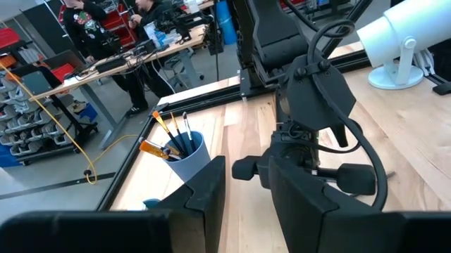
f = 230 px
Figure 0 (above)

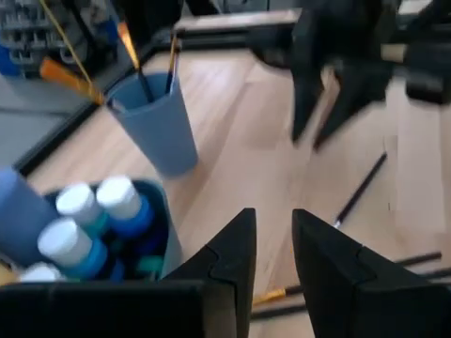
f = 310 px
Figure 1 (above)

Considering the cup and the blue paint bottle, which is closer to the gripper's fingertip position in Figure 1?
the blue paint bottle
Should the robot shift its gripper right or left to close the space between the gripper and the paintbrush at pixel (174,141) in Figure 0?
left
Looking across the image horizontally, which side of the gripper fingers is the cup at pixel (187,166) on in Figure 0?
left
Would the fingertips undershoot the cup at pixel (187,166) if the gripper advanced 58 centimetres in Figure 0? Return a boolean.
false
